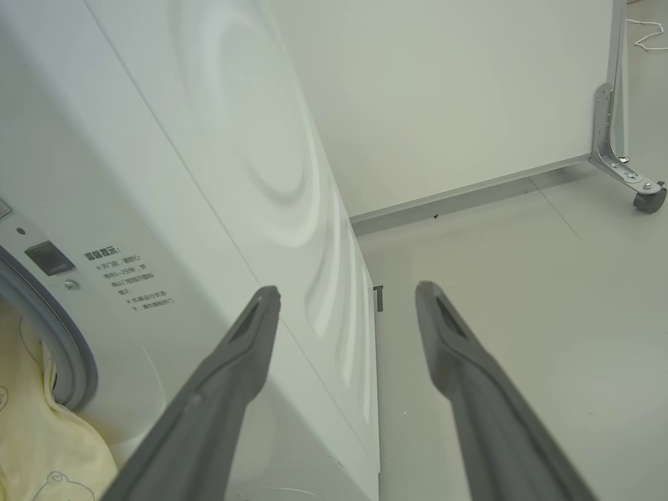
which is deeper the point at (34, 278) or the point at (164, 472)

the point at (34, 278)

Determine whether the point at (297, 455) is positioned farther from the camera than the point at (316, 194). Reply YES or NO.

NO

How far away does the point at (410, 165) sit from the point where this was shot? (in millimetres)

812 millimetres

